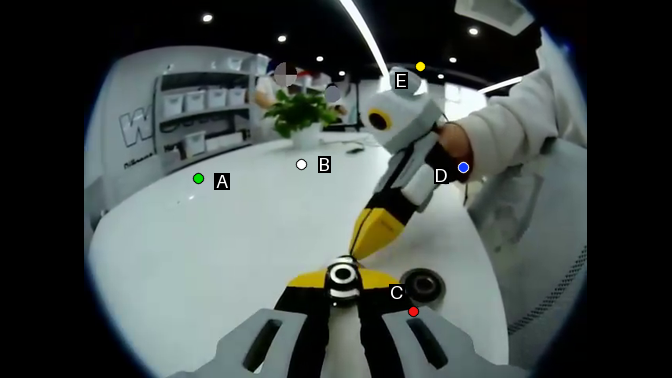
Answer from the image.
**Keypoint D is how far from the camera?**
15.3 centimeters

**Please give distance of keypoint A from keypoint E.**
502.5 centimeters

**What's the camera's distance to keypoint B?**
51.4 centimeters

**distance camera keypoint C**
5.4 centimeters

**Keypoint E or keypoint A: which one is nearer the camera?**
Keypoint A

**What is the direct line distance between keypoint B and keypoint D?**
45.1 centimeters

